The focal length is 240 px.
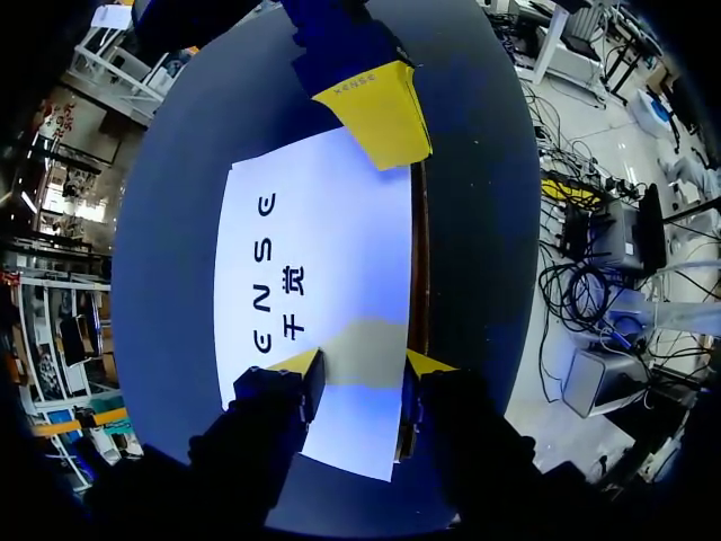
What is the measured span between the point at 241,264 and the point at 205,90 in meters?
0.367

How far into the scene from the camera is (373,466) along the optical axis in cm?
8.9

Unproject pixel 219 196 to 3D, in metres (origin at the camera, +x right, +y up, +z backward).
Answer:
(-0.144, 0.069, -0.202)

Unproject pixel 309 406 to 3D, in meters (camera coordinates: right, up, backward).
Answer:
(-0.020, -0.052, -0.075)

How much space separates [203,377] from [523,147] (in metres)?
0.370

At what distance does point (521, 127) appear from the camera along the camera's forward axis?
14.0 cm

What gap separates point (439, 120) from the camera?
0.156 m

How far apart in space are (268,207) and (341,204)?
4.7 centimetres

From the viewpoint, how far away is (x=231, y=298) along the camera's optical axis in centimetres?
13.1

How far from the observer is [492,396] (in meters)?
0.133

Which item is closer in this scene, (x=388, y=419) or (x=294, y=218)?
(x=388, y=419)

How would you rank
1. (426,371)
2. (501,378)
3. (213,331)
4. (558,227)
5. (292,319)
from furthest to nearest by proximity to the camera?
(558,227)
(213,331)
(501,378)
(292,319)
(426,371)

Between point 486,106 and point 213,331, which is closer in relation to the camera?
point 486,106

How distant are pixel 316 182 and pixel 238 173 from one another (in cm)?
7.3

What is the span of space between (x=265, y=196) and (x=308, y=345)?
0.085m

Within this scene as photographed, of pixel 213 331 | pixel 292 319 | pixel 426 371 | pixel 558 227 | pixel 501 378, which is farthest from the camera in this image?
pixel 558 227

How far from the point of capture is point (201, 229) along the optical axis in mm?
205

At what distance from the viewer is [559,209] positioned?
0.684m

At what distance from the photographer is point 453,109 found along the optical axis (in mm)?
154

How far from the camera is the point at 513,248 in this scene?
13.8 cm

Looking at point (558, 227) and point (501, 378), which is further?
point (558, 227)

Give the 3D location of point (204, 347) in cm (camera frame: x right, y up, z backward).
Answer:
(-16.1, -8.5, -19.3)

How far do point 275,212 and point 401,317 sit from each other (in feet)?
0.276
